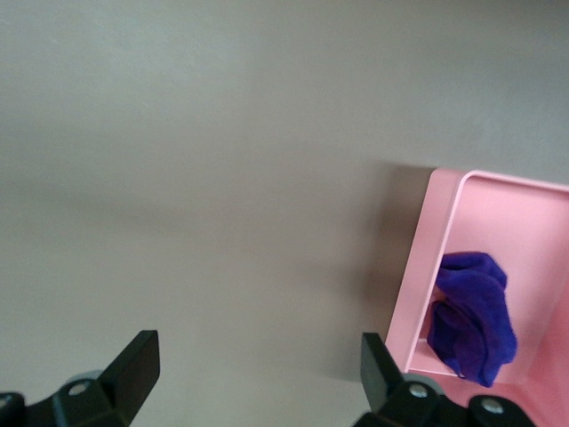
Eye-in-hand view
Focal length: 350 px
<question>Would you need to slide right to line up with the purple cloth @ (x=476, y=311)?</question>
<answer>yes</answer>
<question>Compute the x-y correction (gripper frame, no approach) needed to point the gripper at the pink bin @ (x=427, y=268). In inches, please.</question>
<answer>6.9 inches right / 1.1 inches down</answer>
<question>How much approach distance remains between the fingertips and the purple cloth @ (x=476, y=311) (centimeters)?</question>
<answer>approx. 24.8 centimeters</answer>
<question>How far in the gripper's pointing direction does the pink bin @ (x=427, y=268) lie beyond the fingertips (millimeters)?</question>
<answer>approx. 231 millimeters</answer>
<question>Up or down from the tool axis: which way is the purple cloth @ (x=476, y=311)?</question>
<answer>down</answer>
